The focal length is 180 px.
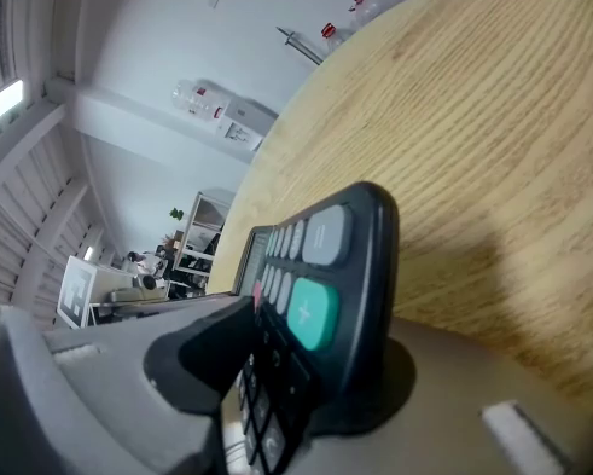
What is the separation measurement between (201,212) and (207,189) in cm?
63.7

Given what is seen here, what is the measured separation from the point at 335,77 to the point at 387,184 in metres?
0.174

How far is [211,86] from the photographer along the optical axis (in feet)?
3.771

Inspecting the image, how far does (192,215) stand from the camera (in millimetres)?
2185

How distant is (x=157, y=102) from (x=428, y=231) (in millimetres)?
2160

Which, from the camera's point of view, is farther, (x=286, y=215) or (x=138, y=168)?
(x=138, y=168)

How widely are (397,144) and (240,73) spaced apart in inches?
67.73

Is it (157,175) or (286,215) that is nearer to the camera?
(286,215)

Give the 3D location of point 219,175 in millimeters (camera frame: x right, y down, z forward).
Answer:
(-869, -683, 1848)

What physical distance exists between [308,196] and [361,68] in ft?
0.466

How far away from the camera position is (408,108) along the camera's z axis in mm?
87

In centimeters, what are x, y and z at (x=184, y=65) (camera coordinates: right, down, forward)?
(-92.2, -141.0, 93.9)

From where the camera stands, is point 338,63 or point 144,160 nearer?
point 338,63

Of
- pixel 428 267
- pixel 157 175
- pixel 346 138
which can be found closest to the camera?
pixel 428 267

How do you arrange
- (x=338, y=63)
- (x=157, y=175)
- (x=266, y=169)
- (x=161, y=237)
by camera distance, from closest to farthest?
(x=338, y=63)
(x=266, y=169)
(x=157, y=175)
(x=161, y=237)

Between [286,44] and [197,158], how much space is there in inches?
54.19

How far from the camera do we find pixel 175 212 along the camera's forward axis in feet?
7.774

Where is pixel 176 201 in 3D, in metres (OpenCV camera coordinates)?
(-1.866, -0.526, 2.447)

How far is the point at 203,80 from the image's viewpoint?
1090 mm

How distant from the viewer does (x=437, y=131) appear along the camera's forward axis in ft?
0.237

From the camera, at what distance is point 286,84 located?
1.228 m

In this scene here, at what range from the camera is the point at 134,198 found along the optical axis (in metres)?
2.271

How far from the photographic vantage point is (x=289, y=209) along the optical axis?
0.571 ft
